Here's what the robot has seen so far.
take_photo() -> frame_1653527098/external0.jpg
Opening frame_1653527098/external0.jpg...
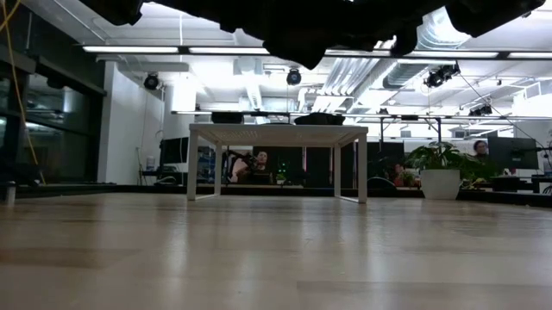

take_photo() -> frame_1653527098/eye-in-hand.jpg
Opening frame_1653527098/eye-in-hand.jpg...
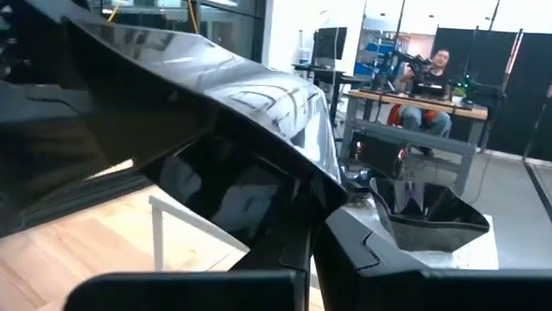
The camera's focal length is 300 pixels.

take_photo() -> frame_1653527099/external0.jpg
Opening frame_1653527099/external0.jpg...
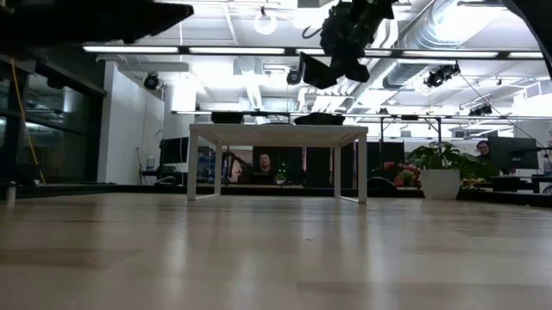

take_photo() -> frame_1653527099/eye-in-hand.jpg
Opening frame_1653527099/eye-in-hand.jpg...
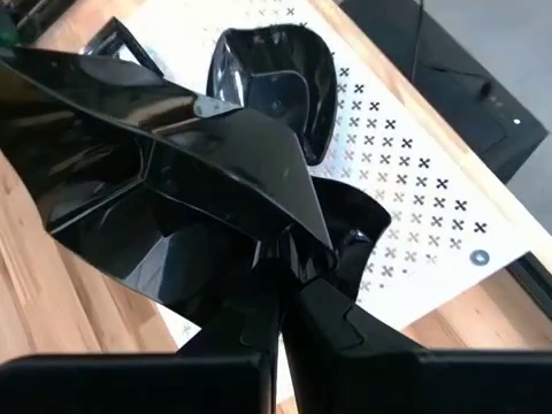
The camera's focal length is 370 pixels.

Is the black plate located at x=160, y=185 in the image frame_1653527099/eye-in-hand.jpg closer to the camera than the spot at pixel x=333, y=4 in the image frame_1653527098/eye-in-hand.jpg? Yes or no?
Yes
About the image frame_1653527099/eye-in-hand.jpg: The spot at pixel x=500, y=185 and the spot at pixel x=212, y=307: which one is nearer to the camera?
The spot at pixel x=212, y=307
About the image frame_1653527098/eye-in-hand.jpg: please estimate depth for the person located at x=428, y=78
About 307 centimetres
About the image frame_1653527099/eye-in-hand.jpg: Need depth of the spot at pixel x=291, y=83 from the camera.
About 23 centimetres
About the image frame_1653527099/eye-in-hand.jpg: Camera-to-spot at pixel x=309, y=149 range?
About 22 centimetres
